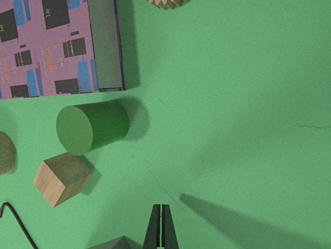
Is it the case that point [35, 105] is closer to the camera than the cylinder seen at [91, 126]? No
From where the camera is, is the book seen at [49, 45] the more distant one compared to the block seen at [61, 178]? No
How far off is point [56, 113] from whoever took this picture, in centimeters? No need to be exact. About 20 centimeters
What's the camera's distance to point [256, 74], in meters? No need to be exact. About 0.12 meters
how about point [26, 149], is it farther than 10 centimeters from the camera Yes
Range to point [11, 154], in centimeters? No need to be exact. About 24 centimeters
